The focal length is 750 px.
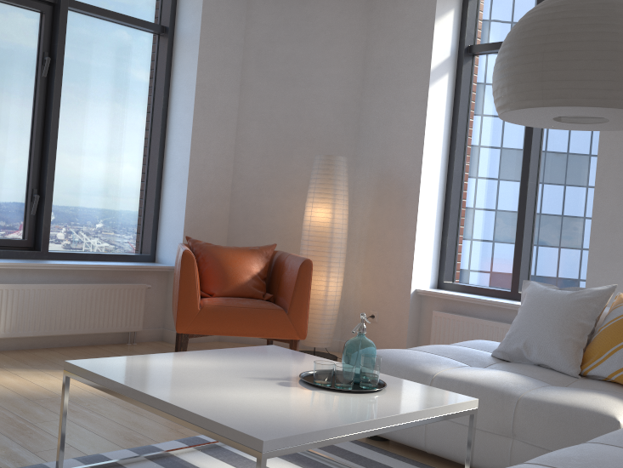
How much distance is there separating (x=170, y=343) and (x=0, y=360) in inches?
57.6

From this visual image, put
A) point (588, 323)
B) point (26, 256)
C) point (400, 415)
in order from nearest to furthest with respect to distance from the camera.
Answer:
point (400, 415) → point (588, 323) → point (26, 256)

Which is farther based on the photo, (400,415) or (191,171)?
(191,171)

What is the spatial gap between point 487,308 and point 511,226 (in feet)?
2.22

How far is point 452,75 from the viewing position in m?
5.92

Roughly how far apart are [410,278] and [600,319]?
2.01 meters

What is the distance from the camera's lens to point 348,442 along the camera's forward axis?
360 centimetres

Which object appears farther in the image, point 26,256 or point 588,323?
point 26,256

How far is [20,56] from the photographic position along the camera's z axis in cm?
521

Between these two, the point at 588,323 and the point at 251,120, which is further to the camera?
the point at 251,120

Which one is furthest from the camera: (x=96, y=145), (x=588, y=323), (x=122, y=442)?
(x=96, y=145)

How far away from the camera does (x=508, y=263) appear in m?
5.71

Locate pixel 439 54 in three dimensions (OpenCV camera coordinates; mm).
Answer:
(968, -1362, 5775)

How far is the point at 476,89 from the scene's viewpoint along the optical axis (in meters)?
5.97

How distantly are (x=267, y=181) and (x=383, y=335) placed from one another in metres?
1.54

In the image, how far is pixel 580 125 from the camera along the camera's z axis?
2.74 meters

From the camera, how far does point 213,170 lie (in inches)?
236

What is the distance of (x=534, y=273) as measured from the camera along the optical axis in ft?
18.3

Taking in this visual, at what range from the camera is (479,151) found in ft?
19.4

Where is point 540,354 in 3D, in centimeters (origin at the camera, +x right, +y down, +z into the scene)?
(110, 58, 371)

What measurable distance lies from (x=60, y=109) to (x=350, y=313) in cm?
275

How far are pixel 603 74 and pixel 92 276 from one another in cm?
404

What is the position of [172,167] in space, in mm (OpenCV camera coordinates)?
(-1111, -532, 5948)
